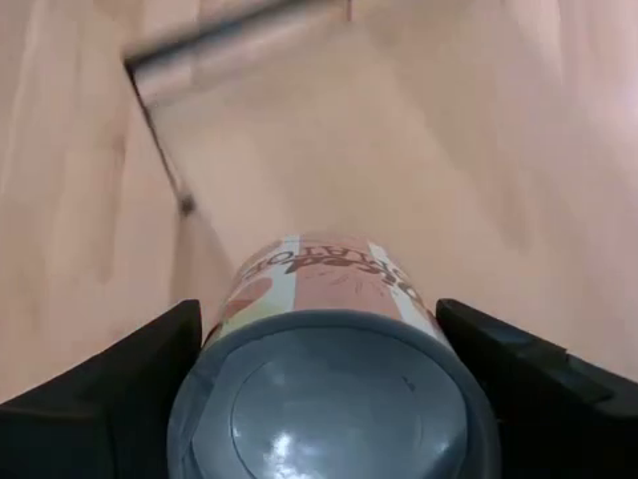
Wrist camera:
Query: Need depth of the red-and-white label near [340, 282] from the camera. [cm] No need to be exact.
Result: 8 cm
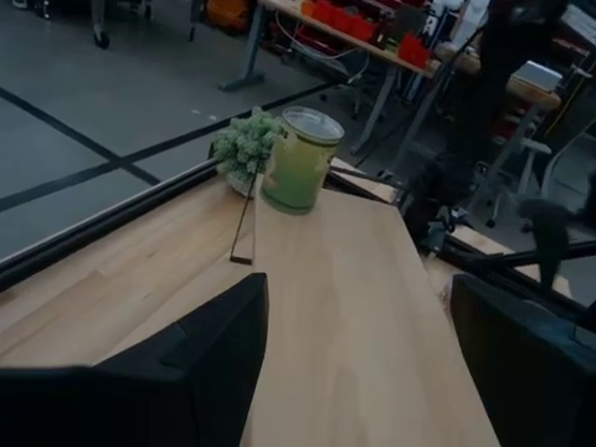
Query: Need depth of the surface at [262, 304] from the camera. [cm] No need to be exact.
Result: 10 cm
